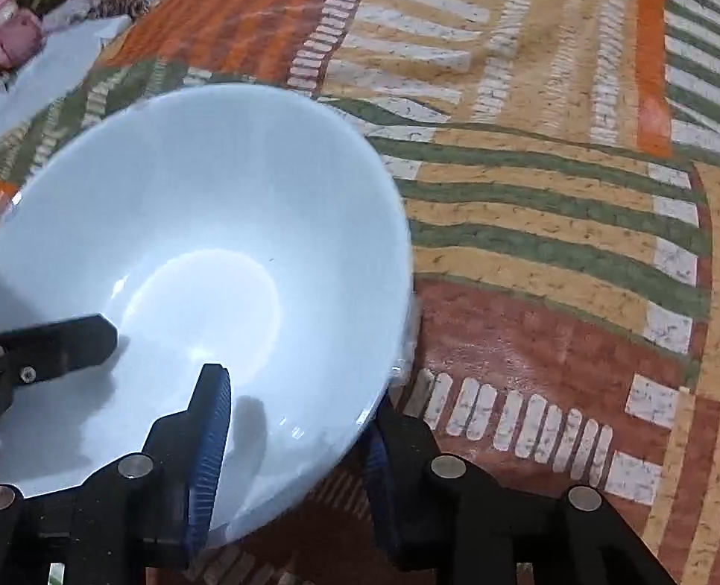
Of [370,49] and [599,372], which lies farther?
[370,49]

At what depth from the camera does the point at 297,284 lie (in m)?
0.146

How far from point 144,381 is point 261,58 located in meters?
0.197

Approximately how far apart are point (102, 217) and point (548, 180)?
17.2 cm

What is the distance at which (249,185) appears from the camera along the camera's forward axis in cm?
15.0

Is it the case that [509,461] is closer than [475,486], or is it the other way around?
[475,486]

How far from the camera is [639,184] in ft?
0.516

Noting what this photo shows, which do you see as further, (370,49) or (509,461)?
(370,49)

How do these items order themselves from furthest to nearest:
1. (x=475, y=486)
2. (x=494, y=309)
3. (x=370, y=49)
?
(x=370, y=49) → (x=494, y=309) → (x=475, y=486)

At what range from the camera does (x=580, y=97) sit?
0.206 metres

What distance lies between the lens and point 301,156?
13.5 cm

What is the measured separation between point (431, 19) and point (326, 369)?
0.221 metres

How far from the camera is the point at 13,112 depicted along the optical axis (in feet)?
1.664

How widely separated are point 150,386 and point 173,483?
8.0 centimetres

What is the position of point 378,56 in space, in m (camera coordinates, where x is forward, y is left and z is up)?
(0.234, -0.014, 0.131)

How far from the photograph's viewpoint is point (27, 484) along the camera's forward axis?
0.345 feet

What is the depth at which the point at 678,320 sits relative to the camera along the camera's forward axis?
0.130 metres

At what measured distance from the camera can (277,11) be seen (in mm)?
247

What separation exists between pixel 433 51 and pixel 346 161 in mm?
154

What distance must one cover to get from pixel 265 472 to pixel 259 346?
44 mm

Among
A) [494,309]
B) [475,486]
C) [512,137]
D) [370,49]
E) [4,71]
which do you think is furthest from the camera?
[4,71]

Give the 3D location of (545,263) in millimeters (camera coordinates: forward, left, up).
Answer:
(144, -62, 9)

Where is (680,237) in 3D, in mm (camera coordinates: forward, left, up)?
(142, -122, 18)
